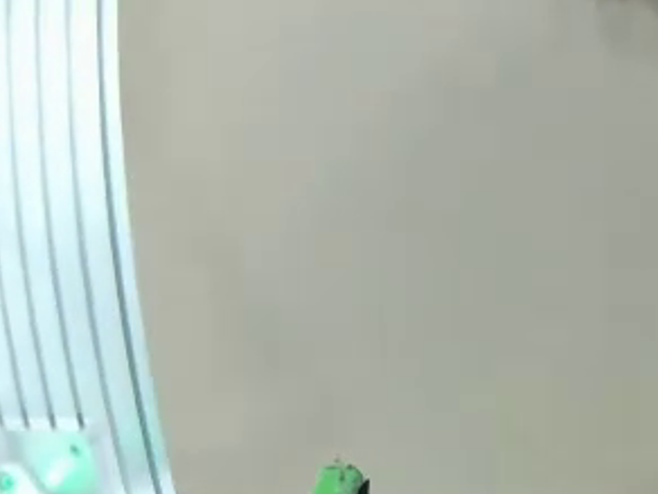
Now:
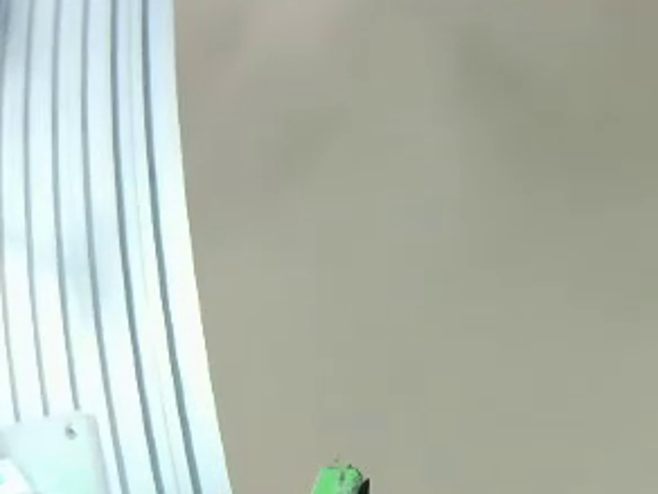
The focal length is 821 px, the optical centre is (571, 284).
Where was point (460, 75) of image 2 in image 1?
[464, 276]
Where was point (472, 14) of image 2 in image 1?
[488, 190]
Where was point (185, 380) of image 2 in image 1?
hidden
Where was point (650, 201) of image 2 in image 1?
out of view
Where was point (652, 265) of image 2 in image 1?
out of view
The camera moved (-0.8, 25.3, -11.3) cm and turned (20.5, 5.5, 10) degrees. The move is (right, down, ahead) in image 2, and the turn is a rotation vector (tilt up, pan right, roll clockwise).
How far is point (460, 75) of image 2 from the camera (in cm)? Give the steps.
Same point in image 1: (464, 276)
Lens distortion: small
With the camera's turn undone = (464, 276) rotated by (-20.5, -5.5, -10) degrees = (399, 612)
Shift in y = 612 - 75 = 537 px
Pixels from centre = 612 - 284 = 328 px
Depth = (focal length * move down - pixels from centre * move ahead) / shift = (821 * 25.3 - 328 * (-11.3)) / 537 = (20771.3 - (-3706.4)) / 537 = 24477.7 / 537 = 45.6 cm
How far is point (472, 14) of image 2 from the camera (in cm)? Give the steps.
Same point in image 1: (488, 190)
Lens distortion: too large to triangulate
Estimated depth ~ 45.8 cm
